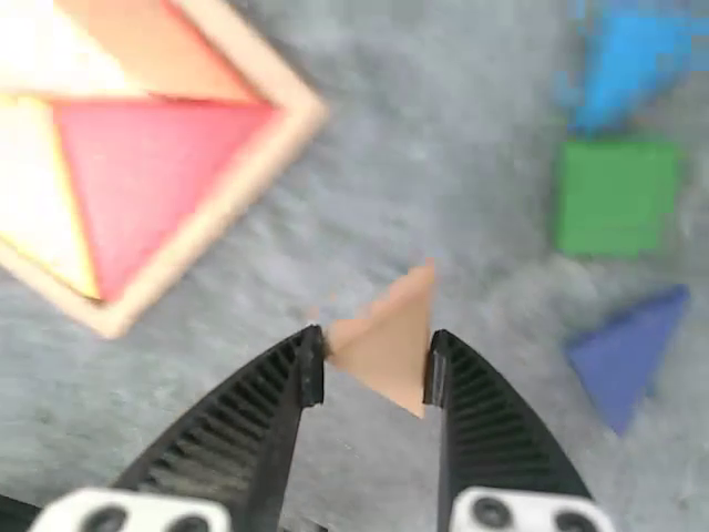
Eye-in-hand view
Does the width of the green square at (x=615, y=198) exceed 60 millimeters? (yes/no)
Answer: no
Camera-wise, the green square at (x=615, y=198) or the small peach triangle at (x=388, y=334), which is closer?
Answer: small peach triangle
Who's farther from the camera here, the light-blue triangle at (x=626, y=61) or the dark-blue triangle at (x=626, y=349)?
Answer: dark-blue triangle
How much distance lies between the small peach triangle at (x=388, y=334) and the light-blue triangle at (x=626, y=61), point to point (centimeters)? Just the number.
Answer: 10.7
